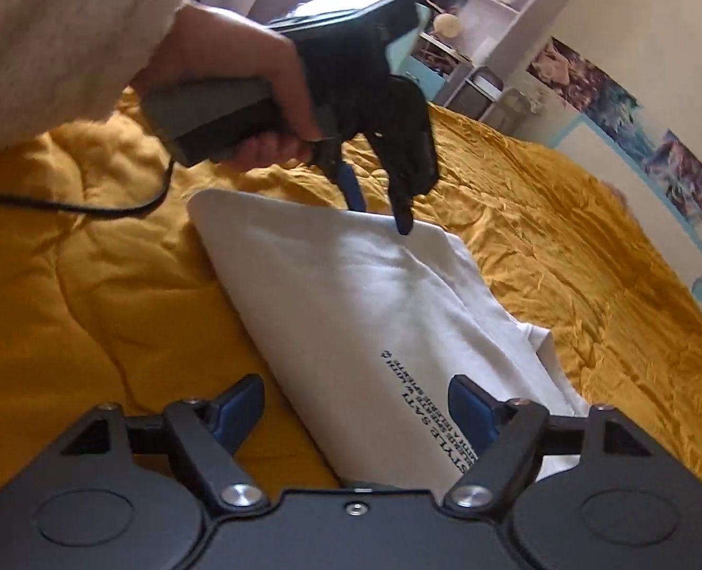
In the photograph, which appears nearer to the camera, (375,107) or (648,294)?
(375,107)

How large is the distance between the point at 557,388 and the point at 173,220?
1.291 feet

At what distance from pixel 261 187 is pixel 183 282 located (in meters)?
0.141

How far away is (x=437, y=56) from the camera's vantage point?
1831 millimetres

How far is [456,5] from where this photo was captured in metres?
2.000

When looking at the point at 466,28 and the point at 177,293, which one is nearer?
the point at 177,293

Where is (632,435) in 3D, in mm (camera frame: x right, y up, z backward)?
(61, -33, -63)

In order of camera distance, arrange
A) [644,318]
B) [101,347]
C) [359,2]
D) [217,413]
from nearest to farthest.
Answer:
[217,413] → [101,347] → [359,2] → [644,318]

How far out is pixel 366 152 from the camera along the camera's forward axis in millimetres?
499

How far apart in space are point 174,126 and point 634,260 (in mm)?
1581

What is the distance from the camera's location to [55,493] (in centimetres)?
4.5

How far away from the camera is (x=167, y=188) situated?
222mm

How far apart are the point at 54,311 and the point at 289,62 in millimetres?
163

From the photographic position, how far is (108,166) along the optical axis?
19.6 cm

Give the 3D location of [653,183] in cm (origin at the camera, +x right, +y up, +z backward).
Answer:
(147.3, 50.8, -142.8)

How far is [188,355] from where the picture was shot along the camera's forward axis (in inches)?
6.55

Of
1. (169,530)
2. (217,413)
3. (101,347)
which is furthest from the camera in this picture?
(101,347)

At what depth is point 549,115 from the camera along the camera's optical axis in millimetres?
1775

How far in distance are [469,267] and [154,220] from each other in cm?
31.8

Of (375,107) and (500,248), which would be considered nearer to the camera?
(375,107)

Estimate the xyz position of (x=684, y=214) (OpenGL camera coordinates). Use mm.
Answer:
(1598, 350, -1330)

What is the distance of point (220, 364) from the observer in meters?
0.174

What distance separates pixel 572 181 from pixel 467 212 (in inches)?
43.83
